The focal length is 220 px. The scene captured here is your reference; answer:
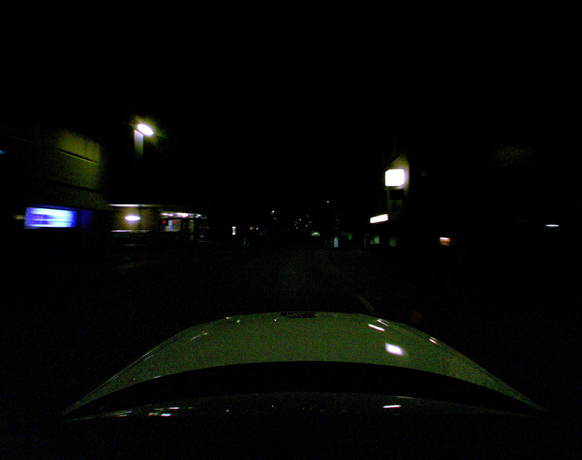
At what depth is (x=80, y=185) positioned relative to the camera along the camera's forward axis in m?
9.12

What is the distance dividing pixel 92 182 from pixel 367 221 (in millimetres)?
17674

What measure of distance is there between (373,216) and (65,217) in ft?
56.9

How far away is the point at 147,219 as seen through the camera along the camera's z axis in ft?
65.5

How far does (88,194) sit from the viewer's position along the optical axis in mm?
9318

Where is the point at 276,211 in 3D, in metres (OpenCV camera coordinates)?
(-3.64, -3.45, 43.88)

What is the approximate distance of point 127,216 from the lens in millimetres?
20142

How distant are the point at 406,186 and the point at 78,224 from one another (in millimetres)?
15849

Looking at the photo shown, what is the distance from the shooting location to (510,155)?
4856 mm

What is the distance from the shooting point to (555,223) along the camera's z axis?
4738mm

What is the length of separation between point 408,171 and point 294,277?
8.35 m

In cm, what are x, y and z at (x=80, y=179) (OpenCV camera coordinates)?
(-898, -203, 911)

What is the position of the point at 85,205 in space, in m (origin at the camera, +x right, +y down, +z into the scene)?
(-8.33, -0.90, 8.66)

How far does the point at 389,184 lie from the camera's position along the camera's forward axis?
44.9 feet

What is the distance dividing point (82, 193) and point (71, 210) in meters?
0.79

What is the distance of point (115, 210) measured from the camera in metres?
9.89

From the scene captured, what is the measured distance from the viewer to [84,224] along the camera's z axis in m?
10.1

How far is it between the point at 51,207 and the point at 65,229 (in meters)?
2.46
